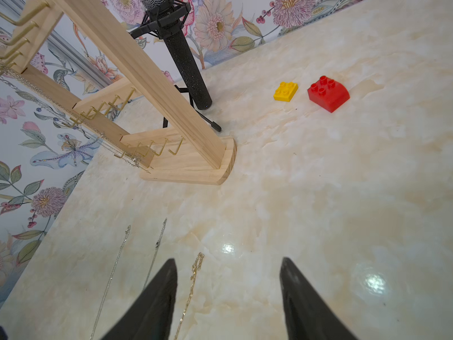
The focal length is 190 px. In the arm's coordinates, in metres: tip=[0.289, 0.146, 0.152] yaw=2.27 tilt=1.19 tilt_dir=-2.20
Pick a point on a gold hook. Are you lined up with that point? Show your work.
Gold hook: at (21, 21)
Going straight down, the gripper lands at: (300, 297)
Gap right in the image: about -0.155 m
Gap up in the image: about 0.192 m
Image right, in the arm's axes = (cos(yaw), sin(yaw)) = (cos(2.27), sin(2.27)) = (-0.644, 0.765)
Image up, in the arm's axes = (-sin(yaw), cos(yaw)) = (-0.765, -0.644)
Move = gap right * image right + gap up * image up = -0.155 * (-0.644, 0.765) + 0.192 * (-0.765, -0.644) = (-0.047, -0.242) m
Target = tip + move = (0.289, 0.146) + (-0.047, -0.242) = (0.242, -0.096) m
Distance to move = sqrt((-0.047)^2 + (-0.242)^2) = 0.247 m
Lined up (within 0.02 m)? 0.247 >= 0.02, so no
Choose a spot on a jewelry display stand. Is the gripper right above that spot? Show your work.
Jewelry display stand: at (174, 162)
Going straight down, the gripper lands at: (300, 297)
Gap right in the image: about -0.204 m
Gap up in the image: about 0.227 m
Image right, in the arm's axes = (cos(yaw), sin(yaw)) = (cos(2.27), sin(2.27)) = (-0.644, 0.765)
Image up, in the arm's axes = (-sin(yaw), cos(yaw)) = (-0.765, -0.644)
Move = gap right * image right + gap up * image up = -0.204 * (-0.644, 0.765) + 0.227 * (-0.765, -0.644) = (-0.042, -0.302) m
Target = tip + move = (0.289, 0.146) + (-0.042, -0.302) = (0.247, -0.156) m
Distance to move = sqrt((-0.042)^2 + (-0.302)^2) = 0.305 m
Lined up (within 0.02 m)? 0.305 >= 0.02, so no
